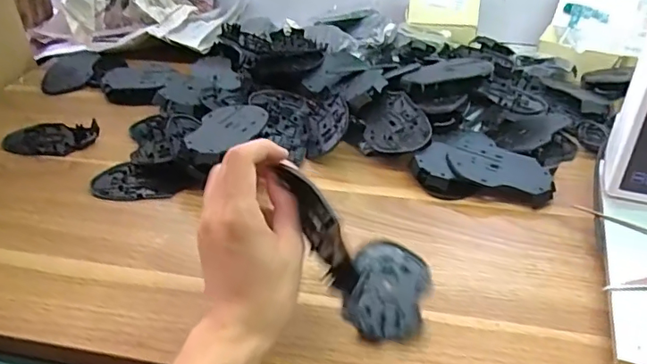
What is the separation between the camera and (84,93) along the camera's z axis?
2.707 feet

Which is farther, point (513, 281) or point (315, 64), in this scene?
point (315, 64)

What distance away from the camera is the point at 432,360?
40.8 centimetres

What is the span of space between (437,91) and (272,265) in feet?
1.360

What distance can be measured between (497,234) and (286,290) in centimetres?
26.4

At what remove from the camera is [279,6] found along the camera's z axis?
109.6cm

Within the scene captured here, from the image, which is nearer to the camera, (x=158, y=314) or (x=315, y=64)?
(x=158, y=314)

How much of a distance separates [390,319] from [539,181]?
245mm

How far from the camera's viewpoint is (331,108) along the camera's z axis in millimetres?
677

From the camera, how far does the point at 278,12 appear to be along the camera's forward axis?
1.095 meters

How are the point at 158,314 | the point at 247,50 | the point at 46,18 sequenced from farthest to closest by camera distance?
the point at 46,18 → the point at 247,50 → the point at 158,314

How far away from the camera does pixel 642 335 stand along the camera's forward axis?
393 millimetres

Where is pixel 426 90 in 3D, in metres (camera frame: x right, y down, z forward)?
(0.134, -0.119, 0.682)

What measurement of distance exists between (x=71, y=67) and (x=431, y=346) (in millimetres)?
748

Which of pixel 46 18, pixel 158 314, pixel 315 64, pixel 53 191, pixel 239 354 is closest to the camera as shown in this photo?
pixel 239 354

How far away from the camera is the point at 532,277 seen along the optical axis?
0.479 metres

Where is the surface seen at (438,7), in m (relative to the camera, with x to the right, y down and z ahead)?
(0.205, -0.312, 0.936)

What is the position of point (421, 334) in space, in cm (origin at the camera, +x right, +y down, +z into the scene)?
(8.0, 12.5, 42.9)

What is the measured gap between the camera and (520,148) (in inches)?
24.94

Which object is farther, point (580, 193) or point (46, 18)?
point (46, 18)

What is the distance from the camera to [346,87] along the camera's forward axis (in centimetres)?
69.8

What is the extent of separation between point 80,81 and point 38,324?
0.485 metres

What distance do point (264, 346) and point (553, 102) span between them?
585 millimetres
